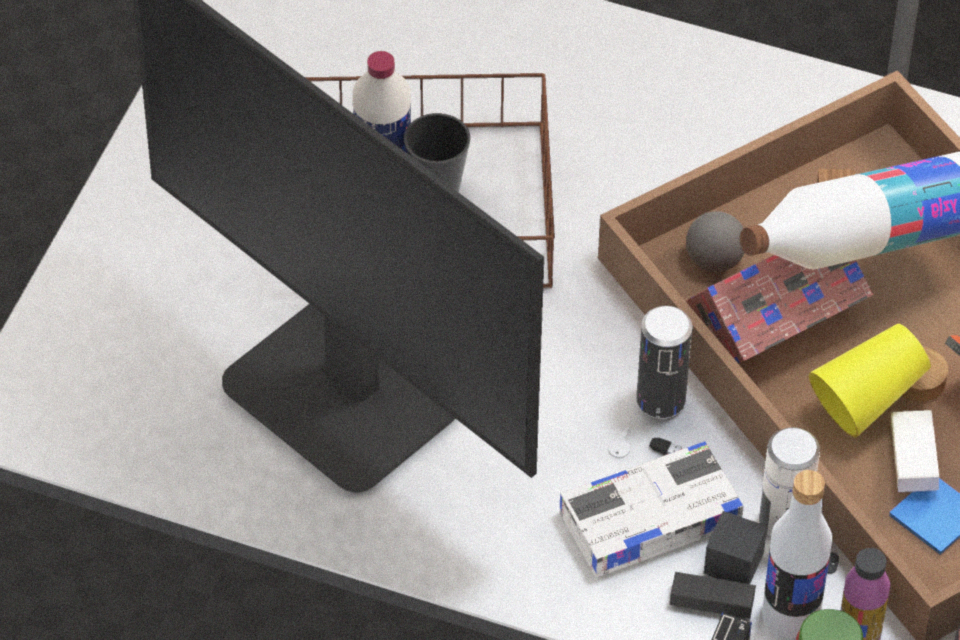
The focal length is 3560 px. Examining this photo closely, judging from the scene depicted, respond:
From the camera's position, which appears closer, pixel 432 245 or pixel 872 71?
pixel 432 245

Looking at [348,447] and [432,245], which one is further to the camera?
[348,447]

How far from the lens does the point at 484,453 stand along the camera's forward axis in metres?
3.762

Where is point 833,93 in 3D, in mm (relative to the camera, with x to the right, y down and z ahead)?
(405, -259, 4080)

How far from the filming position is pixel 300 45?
411.9 cm

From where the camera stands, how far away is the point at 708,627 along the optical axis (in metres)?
3.629

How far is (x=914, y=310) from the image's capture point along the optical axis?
152.82 inches

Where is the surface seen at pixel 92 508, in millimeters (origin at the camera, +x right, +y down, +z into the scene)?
(-407, 198, 3744)

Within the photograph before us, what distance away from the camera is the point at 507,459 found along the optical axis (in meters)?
3.598

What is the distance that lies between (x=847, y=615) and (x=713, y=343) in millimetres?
377

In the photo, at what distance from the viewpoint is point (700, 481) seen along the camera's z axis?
3699 mm

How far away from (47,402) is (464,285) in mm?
583

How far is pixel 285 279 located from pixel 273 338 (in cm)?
13.2

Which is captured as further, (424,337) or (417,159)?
(417,159)

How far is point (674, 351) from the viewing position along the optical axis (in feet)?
12.129

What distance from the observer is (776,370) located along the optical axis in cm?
382.9

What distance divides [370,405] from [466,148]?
32.5 cm

